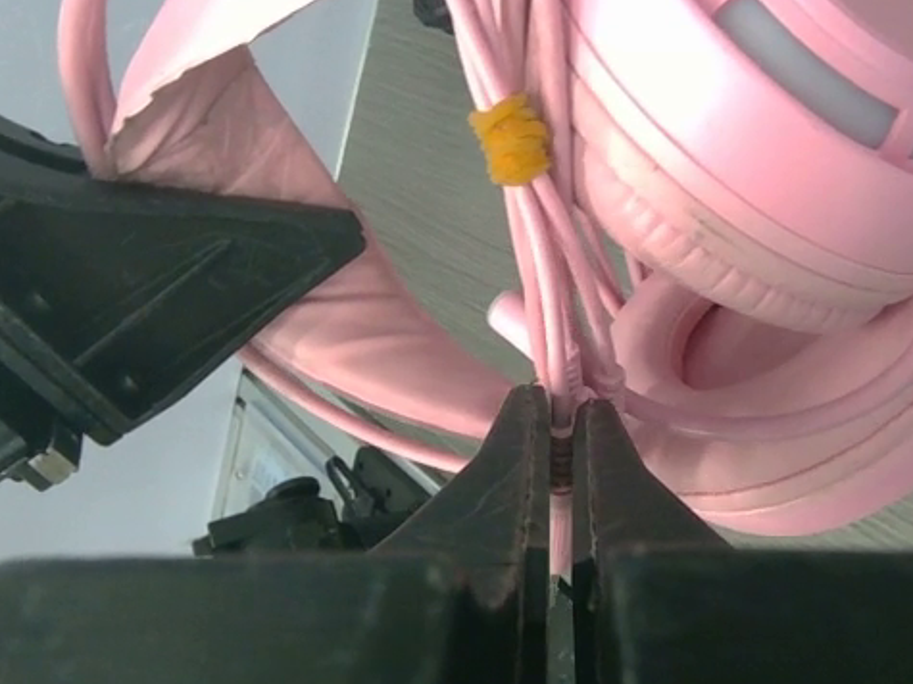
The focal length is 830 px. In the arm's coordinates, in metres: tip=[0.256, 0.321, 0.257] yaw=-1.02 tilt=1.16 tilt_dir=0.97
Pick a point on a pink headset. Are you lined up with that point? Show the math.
Pink headset: at (702, 6)
Where the gripper would land, going straight down: (672, 415)
Offset right in the picture: about 0.032 m
Offset up in the picture: about 0.065 m
Picture right, in the arm's axes = (cos(yaw), sin(yaw)) = (cos(-1.02), sin(-1.02)) = (0.523, -0.852)
Picture up, in the arm's axes = (-sin(yaw), cos(yaw)) = (0.852, 0.523)
Move = offset right * picture right + offset up * picture up = 0.032 * (0.523, -0.852) + 0.065 * (0.852, 0.523) = (0.072, 0.007) m
Goal = tip + move = (0.256, 0.321) + (0.072, 0.007) = (0.328, 0.328) m
Length of the move = sqrt(0.072^2 + 0.007^2) = 0.072 m
Lined up (within 0.02 m)? 0.072 >= 0.02, so no
